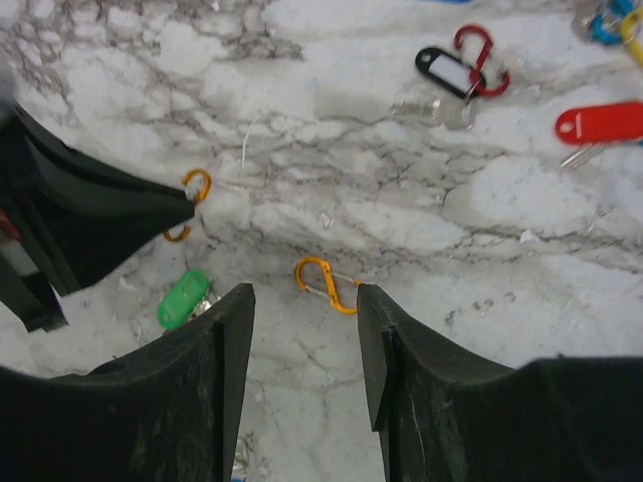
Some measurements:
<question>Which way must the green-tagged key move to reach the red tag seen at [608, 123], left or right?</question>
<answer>right</answer>
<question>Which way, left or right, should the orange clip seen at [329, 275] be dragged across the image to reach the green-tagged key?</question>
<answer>left</answer>
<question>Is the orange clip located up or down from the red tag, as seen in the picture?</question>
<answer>down</answer>
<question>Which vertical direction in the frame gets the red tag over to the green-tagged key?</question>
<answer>down</answer>
